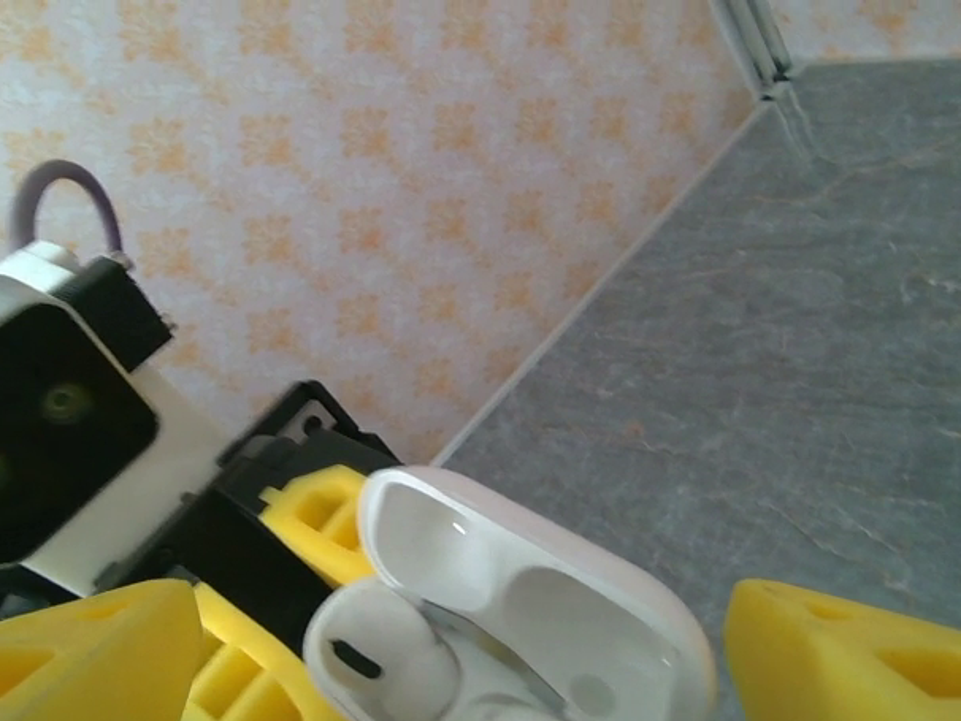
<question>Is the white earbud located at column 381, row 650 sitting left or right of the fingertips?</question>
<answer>Left.</answer>
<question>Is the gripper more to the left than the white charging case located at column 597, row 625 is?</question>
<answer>Yes.</answer>
